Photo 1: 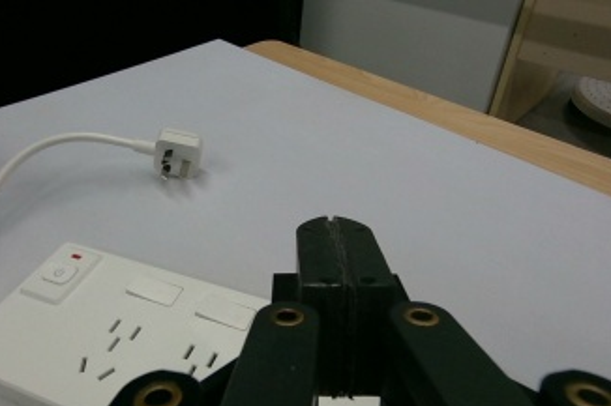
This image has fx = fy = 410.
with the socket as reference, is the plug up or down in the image Up.
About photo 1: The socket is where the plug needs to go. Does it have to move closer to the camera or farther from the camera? Closer.
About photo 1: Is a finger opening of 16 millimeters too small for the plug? Yes.
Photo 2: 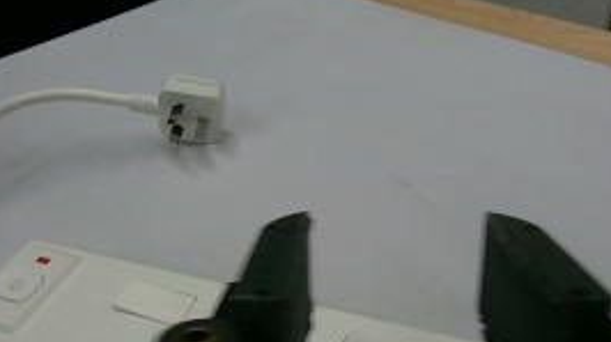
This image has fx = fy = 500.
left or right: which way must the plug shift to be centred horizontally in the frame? Right.
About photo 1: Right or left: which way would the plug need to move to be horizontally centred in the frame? Right.
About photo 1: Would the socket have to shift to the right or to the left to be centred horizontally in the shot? Right.
